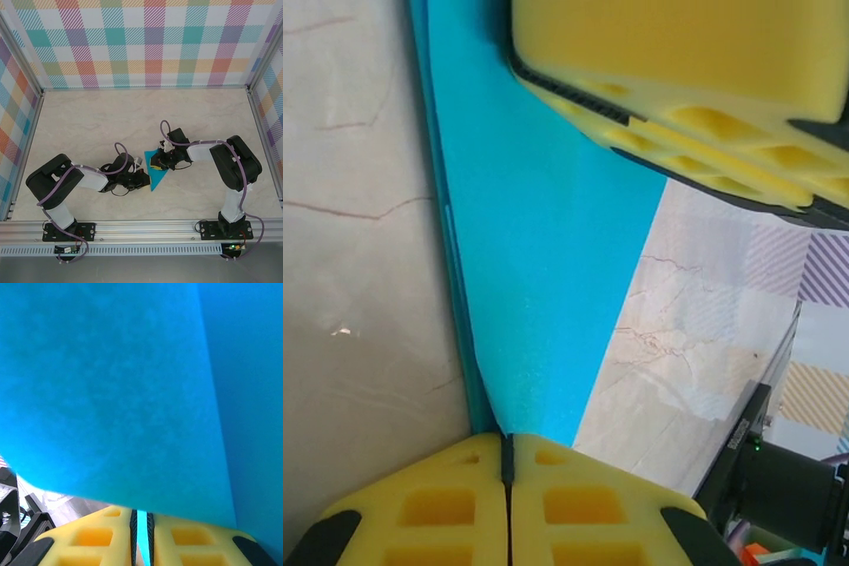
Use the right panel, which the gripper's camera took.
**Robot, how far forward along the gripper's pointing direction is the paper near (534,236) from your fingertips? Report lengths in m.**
0.017 meters

